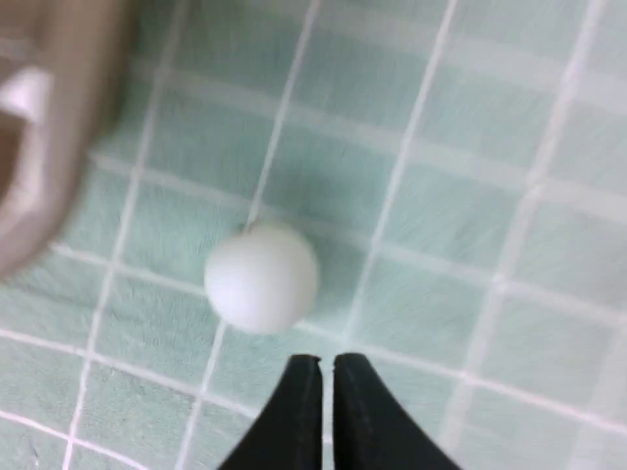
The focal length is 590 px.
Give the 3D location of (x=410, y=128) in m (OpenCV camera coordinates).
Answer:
(0.034, -0.038, 0.212)

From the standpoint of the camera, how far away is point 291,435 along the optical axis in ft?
0.276

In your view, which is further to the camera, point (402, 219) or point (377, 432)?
point (402, 219)

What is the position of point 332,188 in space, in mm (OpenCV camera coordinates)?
(7, -17, 216)

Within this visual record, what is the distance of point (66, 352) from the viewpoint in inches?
9.19

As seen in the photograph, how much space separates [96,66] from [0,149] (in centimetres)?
11.8

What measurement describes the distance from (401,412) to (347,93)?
0.145 m

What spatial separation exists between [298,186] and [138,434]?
11.8 centimetres

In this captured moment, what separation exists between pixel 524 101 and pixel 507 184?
2.9cm

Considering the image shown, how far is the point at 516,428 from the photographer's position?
216 mm

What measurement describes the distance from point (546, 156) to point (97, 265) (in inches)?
6.69

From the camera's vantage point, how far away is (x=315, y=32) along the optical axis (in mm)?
212

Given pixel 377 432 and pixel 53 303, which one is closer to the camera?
pixel 377 432

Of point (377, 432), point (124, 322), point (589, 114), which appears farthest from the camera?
point (124, 322)

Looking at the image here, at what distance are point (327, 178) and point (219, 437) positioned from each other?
0.109 metres

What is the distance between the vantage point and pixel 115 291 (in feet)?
0.750

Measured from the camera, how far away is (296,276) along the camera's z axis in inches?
7.38

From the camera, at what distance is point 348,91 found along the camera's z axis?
0.698 feet

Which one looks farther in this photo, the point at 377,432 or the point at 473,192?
the point at 473,192

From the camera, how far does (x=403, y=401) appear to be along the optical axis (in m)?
0.220

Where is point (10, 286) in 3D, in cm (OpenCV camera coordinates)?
(-11.9, 2.0, 23.3)

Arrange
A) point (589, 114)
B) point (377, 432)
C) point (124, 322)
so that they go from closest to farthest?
1. point (377, 432)
2. point (589, 114)
3. point (124, 322)

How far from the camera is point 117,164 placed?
0.224 meters
